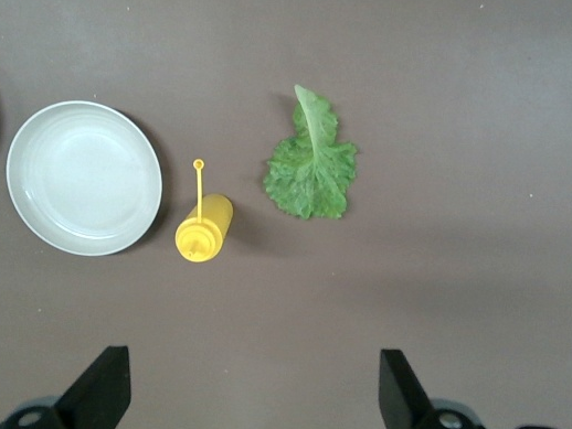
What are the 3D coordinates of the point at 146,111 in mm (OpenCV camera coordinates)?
(-179, -132, 544)

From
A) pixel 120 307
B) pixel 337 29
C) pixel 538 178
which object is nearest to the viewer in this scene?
pixel 337 29

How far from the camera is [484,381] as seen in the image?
24.61 inches

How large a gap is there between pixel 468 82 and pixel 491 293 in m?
0.291

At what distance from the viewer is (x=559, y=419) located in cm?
63.9

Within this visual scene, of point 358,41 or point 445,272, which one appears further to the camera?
point 445,272

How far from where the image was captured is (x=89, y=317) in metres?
0.608

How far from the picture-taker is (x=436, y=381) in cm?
62.6

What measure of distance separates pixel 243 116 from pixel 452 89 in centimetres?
26.7

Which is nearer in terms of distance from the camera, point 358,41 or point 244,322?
point 358,41

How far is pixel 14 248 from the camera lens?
1.923ft

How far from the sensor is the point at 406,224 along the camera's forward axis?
57.4 cm

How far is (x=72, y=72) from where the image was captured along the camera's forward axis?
1.748ft

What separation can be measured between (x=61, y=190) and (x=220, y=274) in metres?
0.238

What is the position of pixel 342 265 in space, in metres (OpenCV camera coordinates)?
(0.078, 0.069, 0.588)

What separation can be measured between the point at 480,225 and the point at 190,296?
40.9 cm

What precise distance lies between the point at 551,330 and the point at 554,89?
13.14 inches

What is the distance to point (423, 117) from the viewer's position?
0.543m

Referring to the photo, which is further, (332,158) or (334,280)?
(334,280)

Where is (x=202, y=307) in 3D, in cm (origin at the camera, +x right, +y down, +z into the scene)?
(-11.7, 13.0, 60.3)

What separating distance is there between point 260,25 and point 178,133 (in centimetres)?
17.0

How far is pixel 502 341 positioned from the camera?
61.1 cm

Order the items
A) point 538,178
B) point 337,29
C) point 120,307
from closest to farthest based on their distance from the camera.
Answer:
point 337,29
point 538,178
point 120,307
